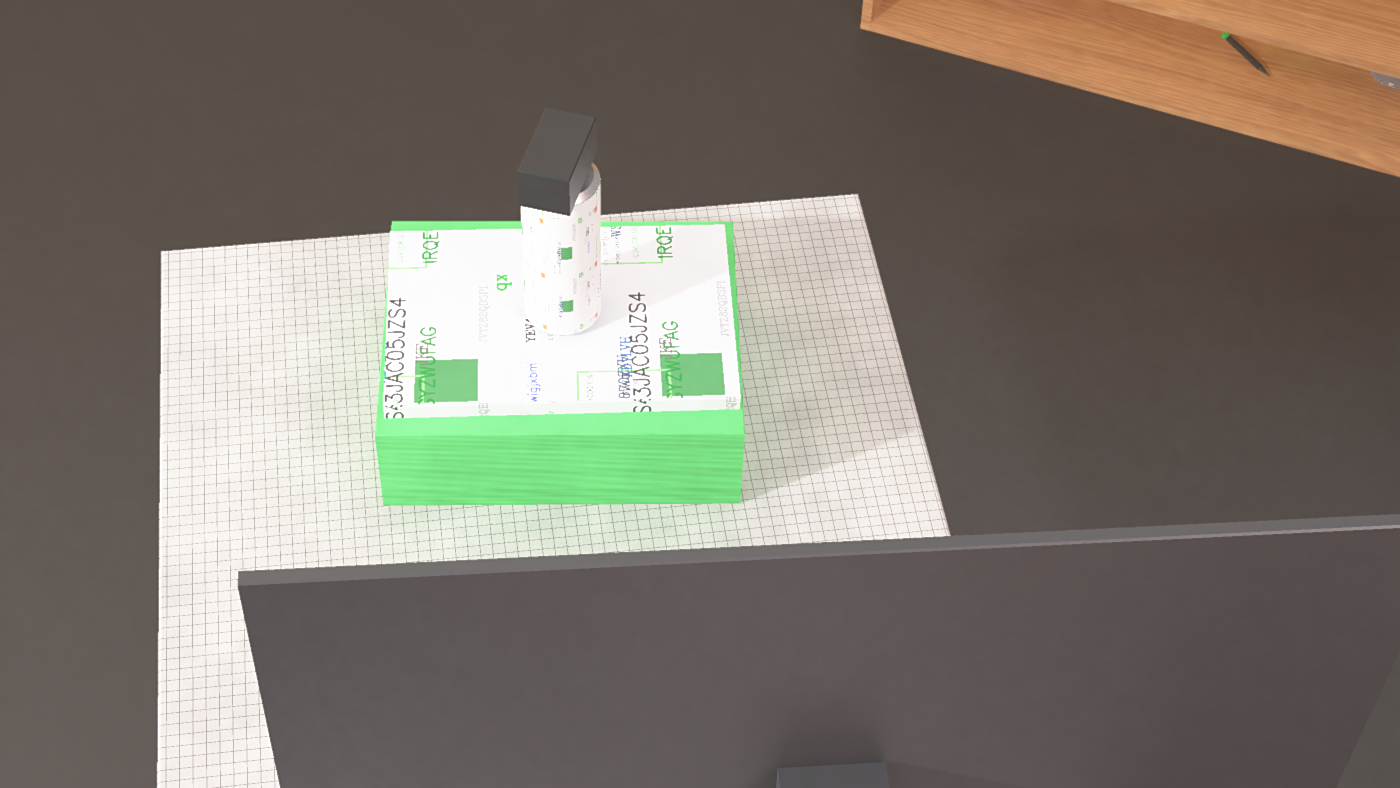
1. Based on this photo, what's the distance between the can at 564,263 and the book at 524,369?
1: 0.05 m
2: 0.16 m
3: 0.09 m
3
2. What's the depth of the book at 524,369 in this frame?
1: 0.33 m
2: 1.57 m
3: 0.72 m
2
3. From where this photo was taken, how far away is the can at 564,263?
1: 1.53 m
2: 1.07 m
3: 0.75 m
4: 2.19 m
1
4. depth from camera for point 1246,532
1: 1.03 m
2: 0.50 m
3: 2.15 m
1
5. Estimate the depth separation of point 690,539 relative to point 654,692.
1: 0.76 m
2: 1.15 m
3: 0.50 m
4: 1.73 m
3
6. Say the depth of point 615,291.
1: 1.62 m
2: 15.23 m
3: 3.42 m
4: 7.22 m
1
